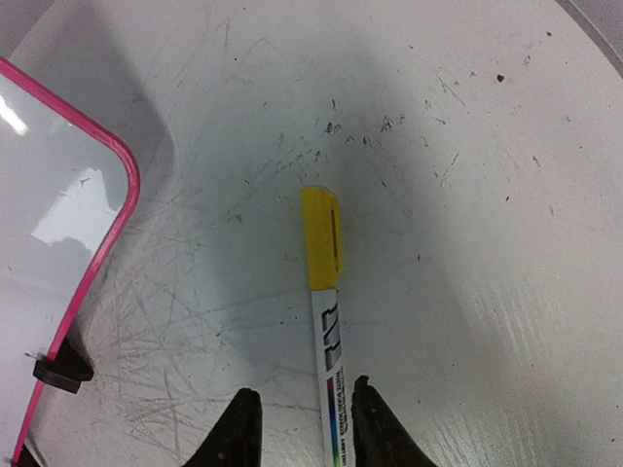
1. In the picture from the camera on the wrist, what's the up/down difference between the marker and the gripper's direction line?
up 3.7 cm
2. Report the distance the marker lies ahead of the fingertips along the gripper's heading.
6.6 cm
3. How far must I translate sideways so my jaws align with the marker?
right 0.5 cm
